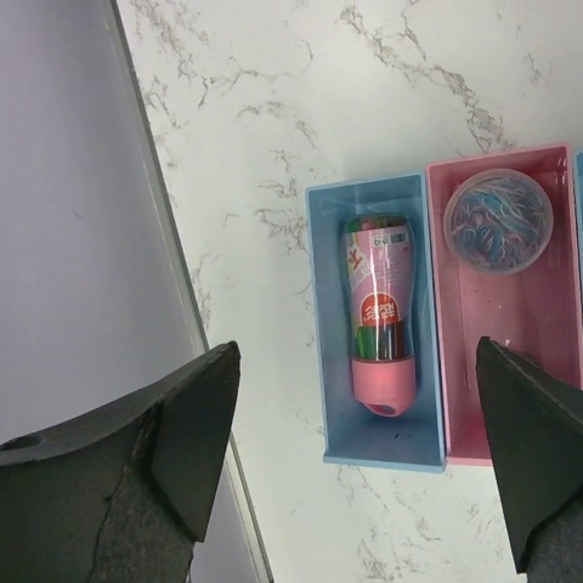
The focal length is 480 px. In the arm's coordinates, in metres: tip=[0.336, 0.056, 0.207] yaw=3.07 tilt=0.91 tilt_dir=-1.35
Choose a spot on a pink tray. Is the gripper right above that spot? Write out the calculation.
Pink tray: at (528, 310)
Spot straight below the gripper: (438, 322)
Offset right in the picture ≈ 0.046 m
Offset up in the picture ≈ 0.003 m
Picture right, in the arm's axes = (cos(yaw), sin(yaw)) = (cos(3.07), sin(3.07)) = (-0.997, 0.072)
Picture up, in the arm's axes = (-sin(yaw), cos(yaw)) = (-0.072, -0.997)
Move = offset right × picture right + offset up × picture up = 0.046 × (-0.997, 0.072) + 0.003 × (-0.072, -0.997) = (-0.046, 0.000) m
Target = tip + move = (0.336, 0.056) + (-0.046, 0.000) = (0.290, 0.056) m
Distance to move = √((-0.046)² + 0.000²) = 0.046 m
Lined up (within 0.02 m)? 0.046 ≥ 0.02, so no
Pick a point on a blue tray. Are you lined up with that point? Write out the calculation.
Blue tray: at (361, 437)
Spot straight below the gripper: (438, 322)
Offset right in the picture ≈ -0.055 m
Offset up in the picture ≈ -0.079 m
Picture right, in the arm's axes = (cos(yaw), sin(yaw)) = (cos(3.07), sin(3.07)) = (-0.997, 0.072)
Picture up, in the arm's axes = (-sin(yaw), cos(yaw)) = (-0.072, -0.997)
Move = offset right × picture right + offset up × picture up = -0.055 × (-0.997, 0.072) + (-0.079) × (-0.072, -0.997) = (0.061, 0.075) m
Target = tip + move = (0.336, 0.056) + (0.061, 0.075) = (0.397, 0.131) m
Distance to move = √(0.061² + 0.075²) = 0.097 m
Lined up (within 0.02 m)? 0.097 ≥ 0.02, so no
